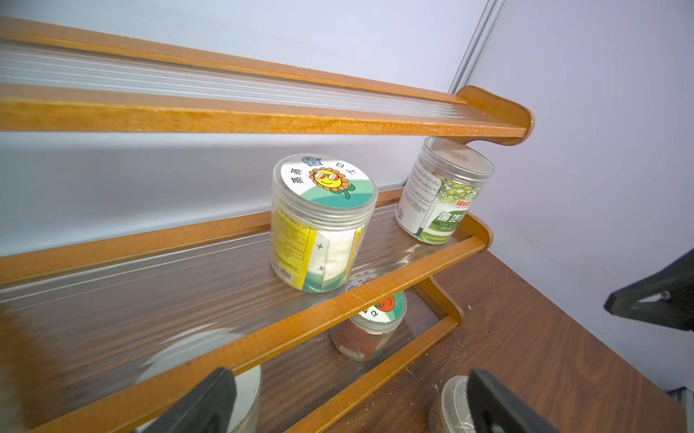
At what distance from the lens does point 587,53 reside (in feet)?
1.535

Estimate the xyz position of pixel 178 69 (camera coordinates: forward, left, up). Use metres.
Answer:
(0.136, 0.094, 0.083)

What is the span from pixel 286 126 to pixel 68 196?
42.2 cm

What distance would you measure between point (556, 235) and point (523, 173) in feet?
0.487

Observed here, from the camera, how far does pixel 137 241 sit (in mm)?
204

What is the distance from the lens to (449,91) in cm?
67.4

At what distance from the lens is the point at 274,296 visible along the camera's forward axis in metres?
0.199

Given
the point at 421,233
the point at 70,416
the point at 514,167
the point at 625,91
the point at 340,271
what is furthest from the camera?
the point at 514,167

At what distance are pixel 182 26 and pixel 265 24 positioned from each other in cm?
10.9

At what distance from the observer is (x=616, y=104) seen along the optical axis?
1.477ft

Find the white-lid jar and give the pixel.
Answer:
(241,386)

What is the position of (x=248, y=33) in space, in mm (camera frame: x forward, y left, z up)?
(354, 143, 267)

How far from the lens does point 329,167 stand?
20.7 centimetres

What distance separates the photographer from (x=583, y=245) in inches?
20.28

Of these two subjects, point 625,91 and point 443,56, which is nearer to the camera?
point 625,91

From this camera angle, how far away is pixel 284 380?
0.975 ft

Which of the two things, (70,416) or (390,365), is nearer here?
(70,416)

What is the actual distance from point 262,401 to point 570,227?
659mm
